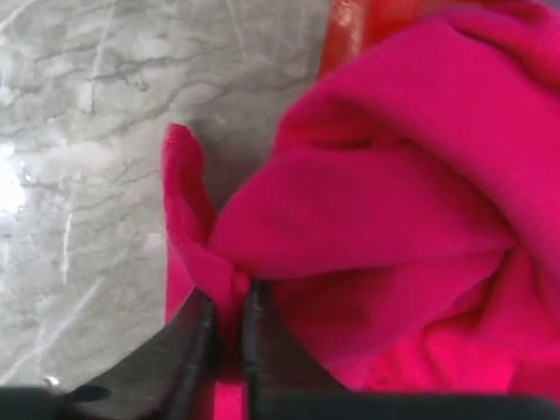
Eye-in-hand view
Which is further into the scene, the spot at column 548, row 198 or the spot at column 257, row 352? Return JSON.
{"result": "spot at column 548, row 198"}
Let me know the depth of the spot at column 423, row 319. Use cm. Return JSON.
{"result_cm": 14.3}
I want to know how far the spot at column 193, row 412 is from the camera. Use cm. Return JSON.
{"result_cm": 7.5}
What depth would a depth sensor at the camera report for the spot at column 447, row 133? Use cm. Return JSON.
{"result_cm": 12.3}
